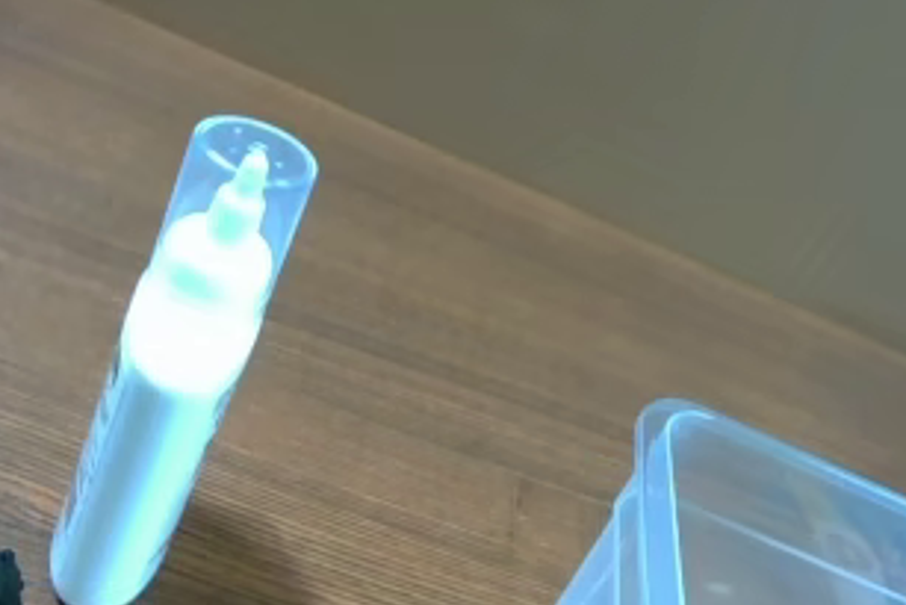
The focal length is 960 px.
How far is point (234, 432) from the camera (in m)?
0.338
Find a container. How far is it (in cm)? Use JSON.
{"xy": [756, 600], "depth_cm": 31.3}
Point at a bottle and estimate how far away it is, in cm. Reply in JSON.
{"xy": [243, 187], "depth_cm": 22.1}
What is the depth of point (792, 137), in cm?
59.5
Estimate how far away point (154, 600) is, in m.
0.270
